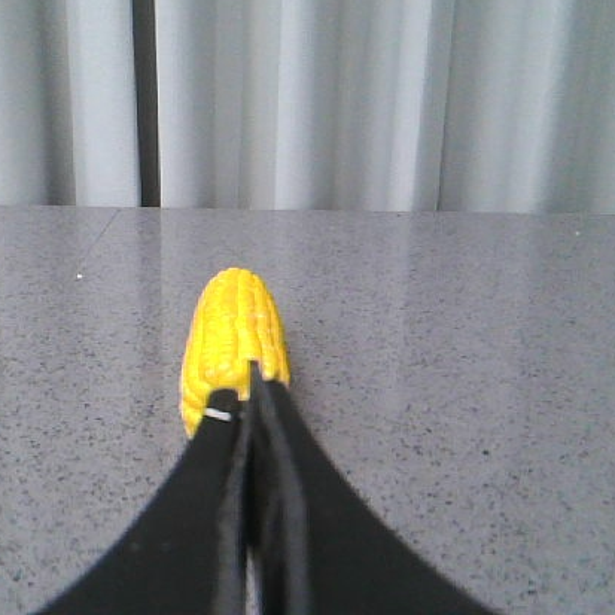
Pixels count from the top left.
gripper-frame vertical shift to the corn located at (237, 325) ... Down by 8 centimeters.
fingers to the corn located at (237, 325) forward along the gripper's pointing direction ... 20 centimeters.
